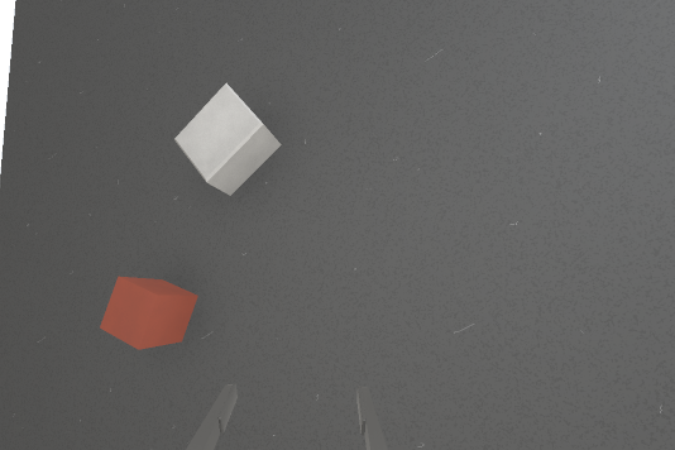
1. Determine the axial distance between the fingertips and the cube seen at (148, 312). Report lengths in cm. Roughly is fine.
8
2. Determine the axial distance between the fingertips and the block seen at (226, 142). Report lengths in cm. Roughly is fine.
12
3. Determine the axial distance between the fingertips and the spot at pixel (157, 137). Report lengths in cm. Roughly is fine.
19
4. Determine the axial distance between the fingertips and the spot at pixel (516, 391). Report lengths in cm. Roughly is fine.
4
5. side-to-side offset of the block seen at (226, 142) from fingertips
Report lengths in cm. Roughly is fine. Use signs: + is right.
-6
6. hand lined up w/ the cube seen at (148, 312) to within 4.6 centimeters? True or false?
False.
